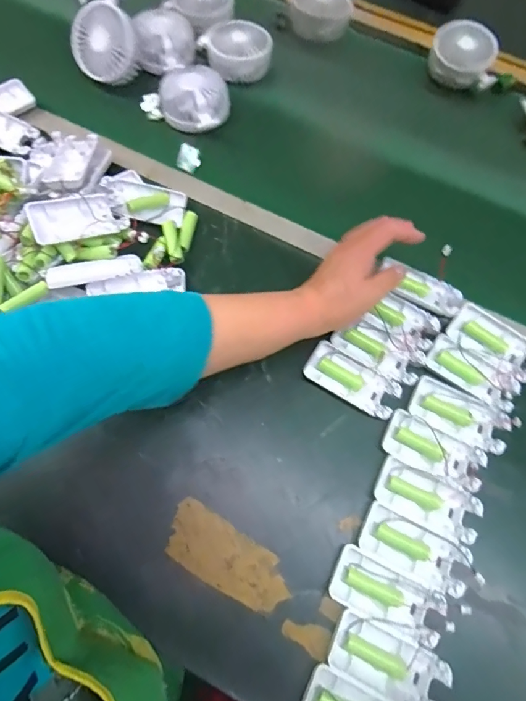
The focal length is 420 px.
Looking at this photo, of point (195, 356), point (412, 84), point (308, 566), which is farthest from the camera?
point (412, 84)

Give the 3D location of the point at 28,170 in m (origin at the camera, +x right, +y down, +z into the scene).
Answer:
(-0.264, -0.202, 0.470)

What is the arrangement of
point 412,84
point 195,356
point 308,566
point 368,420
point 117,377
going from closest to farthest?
1. point 117,377
2. point 195,356
3. point 308,566
4. point 368,420
5. point 412,84

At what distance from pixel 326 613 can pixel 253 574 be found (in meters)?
0.07

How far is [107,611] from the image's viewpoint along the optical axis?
1.089 feet

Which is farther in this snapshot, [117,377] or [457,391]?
[457,391]

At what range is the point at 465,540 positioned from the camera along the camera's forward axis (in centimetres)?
37.4

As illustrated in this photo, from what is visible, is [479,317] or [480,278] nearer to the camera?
[479,317]

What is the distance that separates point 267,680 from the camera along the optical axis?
0.34m

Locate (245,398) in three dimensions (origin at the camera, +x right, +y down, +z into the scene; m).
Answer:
(-0.018, 0.049, 0.426)

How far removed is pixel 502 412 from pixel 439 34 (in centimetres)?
55.3

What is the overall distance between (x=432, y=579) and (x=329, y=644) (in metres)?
0.10

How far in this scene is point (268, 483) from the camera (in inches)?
15.79

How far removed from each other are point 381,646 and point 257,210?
1.525 ft

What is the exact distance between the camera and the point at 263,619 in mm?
358

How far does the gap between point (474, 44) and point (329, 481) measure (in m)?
0.64

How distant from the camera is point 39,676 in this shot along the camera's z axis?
0.23 m

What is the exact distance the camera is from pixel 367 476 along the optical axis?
0.40 m

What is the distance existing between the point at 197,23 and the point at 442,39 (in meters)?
0.35

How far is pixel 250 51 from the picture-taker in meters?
0.56

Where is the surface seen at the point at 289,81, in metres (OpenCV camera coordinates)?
(0.040, -0.401, 0.622)

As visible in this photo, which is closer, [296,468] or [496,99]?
[296,468]

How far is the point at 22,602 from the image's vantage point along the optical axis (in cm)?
21.6
